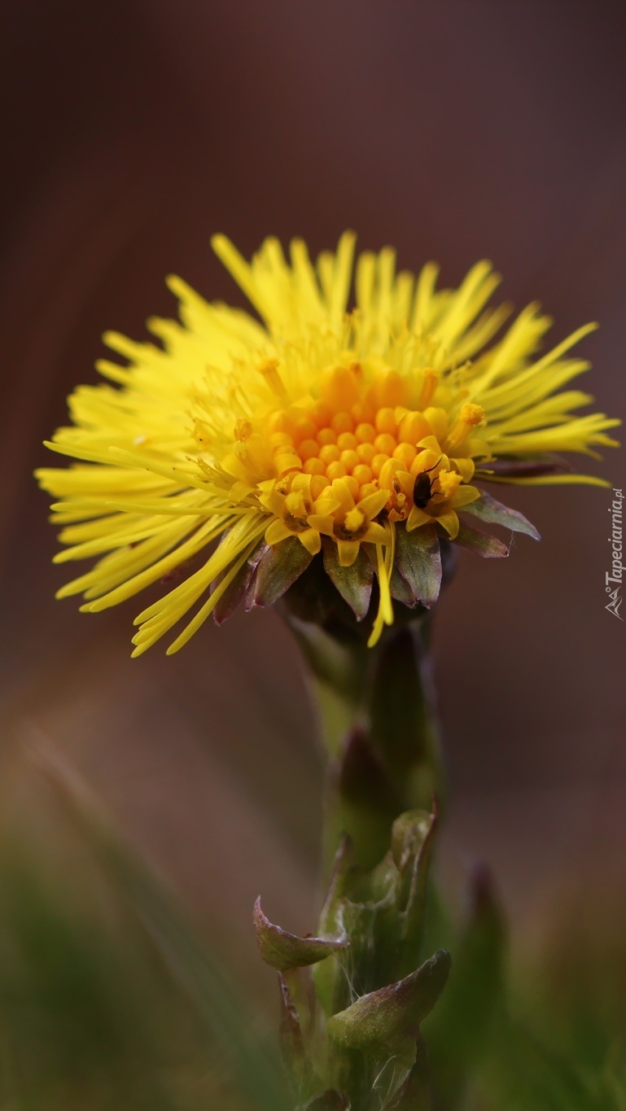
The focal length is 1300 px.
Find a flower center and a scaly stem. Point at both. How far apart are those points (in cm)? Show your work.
Flower center: at (350, 432), depth: about 6.8 cm
Scaly stem: at (373, 730), depth: about 6.9 cm
Gap across the image: about 1.6 cm
Depth gap = 6.9 - 6.8 = 0.1 cm
Total distance = sqrt(gap across the image^2 + depth gap^2) = sqrt(1.6^2 + 0.1^2) = 1.6 cm
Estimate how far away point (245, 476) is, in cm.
6.7
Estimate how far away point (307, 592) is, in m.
0.065
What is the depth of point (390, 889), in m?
0.062
